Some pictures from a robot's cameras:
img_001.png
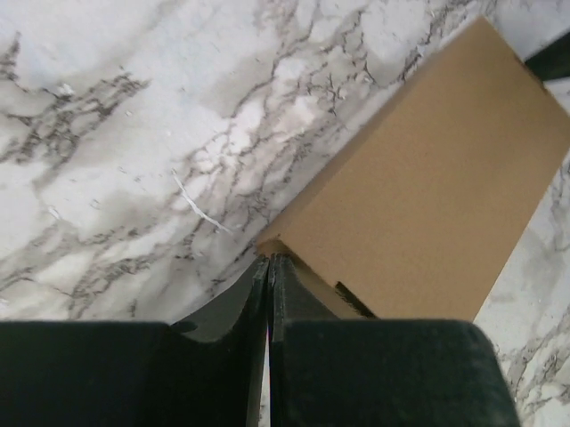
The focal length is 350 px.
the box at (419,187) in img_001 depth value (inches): 6.4
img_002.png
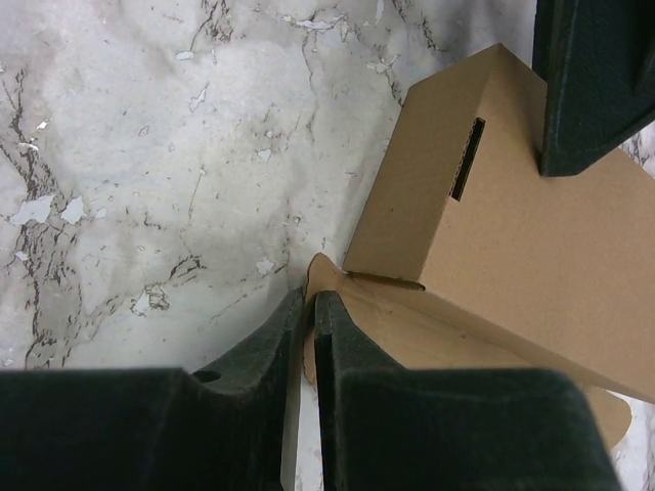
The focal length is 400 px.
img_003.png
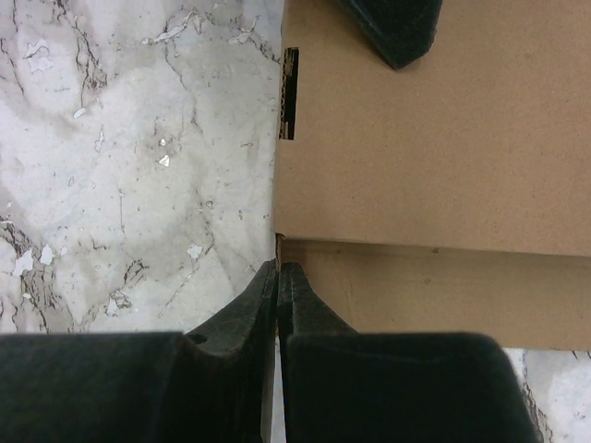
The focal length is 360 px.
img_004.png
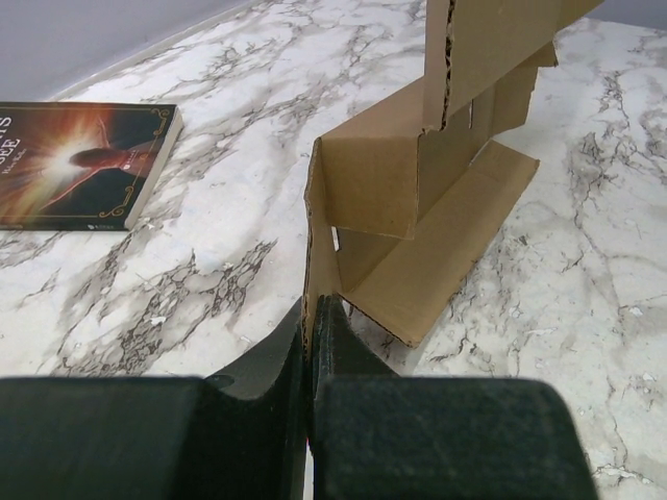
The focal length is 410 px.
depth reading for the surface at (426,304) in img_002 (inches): 6.0
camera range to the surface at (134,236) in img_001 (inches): 6.6
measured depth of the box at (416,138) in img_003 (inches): 4.6
